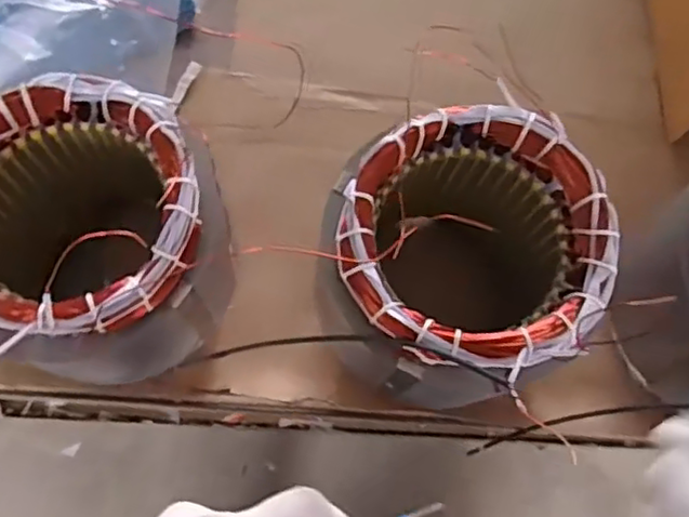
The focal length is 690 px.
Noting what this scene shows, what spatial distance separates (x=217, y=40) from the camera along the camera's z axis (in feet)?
1.806

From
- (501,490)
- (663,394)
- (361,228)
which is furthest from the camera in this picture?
(501,490)

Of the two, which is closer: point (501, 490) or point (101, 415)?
point (101, 415)

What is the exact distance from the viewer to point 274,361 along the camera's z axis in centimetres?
48.3

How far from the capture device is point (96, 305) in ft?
1.060

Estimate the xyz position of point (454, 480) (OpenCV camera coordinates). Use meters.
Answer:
(0.196, 0.395, 1.275)

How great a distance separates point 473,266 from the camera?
52.1 centimetres

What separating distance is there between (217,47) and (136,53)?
10.6 cm

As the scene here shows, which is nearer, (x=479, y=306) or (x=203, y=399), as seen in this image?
(x=203, y=399)

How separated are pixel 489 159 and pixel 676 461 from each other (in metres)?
0.195

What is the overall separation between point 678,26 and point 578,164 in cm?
25.6

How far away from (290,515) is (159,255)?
0.469 feet

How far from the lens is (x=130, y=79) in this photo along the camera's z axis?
0.461m

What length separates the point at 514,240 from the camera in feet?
1.626

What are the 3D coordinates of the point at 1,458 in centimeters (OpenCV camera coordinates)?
(-64.3, 37.1, 130.7)

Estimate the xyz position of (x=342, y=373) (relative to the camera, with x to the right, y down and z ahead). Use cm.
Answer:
(-0.2, 7.8, 48.0)

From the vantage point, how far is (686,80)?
50.7 cm

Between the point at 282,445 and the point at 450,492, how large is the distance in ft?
1.024

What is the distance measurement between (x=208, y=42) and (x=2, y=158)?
0.225 metres

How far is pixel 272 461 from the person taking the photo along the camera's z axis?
125.5cm

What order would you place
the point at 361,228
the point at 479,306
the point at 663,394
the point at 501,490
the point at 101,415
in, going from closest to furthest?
1. the point at 361,228
2. the point at 663,394
3. the point at 479,306
4. the point at 101,415
5. the point at 501,490

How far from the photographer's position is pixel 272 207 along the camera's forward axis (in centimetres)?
52.4
